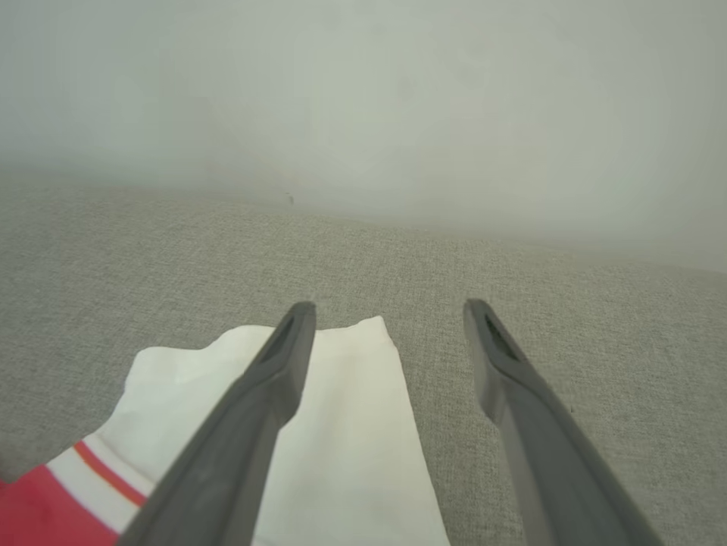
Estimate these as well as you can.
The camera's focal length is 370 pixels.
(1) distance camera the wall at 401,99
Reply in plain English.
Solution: Estimated at 33.9 centimeters.
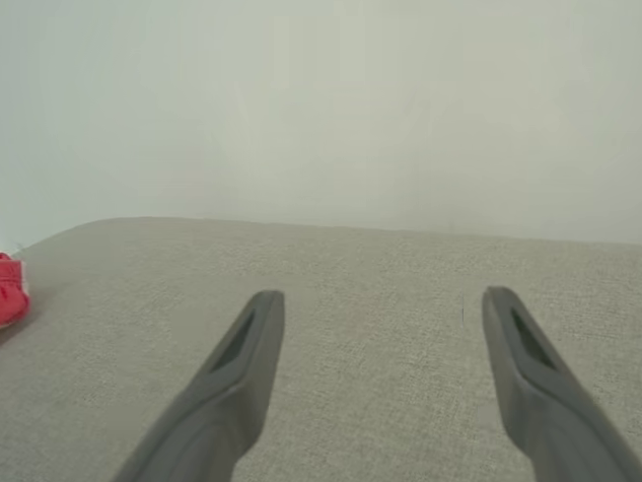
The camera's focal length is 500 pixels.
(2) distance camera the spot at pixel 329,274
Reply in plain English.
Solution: Estimated at 36.6 centimeters.
